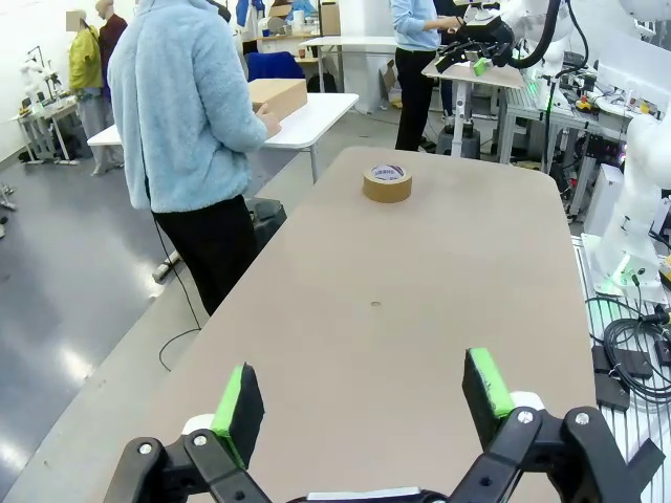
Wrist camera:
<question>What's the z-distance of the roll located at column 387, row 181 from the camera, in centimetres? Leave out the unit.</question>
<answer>80.5</answer>
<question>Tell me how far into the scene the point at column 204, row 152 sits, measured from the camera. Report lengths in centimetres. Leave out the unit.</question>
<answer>84.1</answer>
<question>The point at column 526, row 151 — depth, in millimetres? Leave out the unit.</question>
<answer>2679</answer>
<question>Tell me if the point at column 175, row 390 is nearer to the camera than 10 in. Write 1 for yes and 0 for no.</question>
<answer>0</answer>
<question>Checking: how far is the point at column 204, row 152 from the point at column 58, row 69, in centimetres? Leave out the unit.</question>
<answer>515.0</answer>
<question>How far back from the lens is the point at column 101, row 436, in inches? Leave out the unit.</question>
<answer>49.0</answer>
